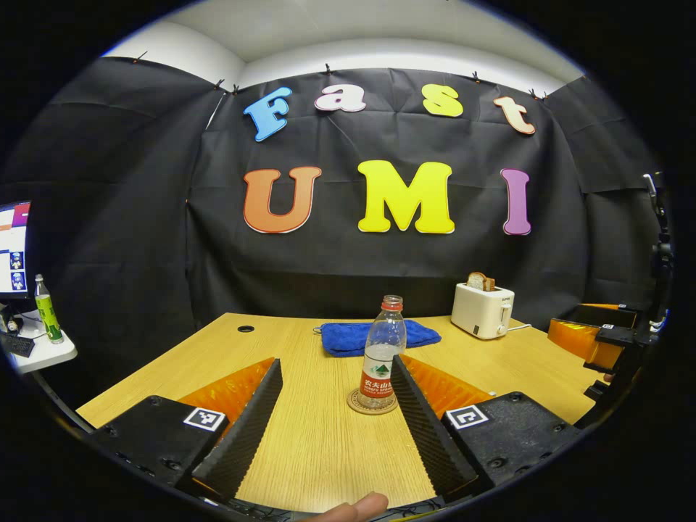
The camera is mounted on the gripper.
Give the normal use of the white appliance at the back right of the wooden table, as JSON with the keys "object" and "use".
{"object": "toaster", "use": "toasting slices of bread"}

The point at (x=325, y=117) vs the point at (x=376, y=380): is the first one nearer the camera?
No

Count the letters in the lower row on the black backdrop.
Three letters

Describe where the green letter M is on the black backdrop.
The letter M is yellow, not green, and it is between the U and the I in the lower row.

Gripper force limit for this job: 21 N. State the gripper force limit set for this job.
21 N

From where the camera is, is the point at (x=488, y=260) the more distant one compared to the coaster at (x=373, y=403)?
Yes

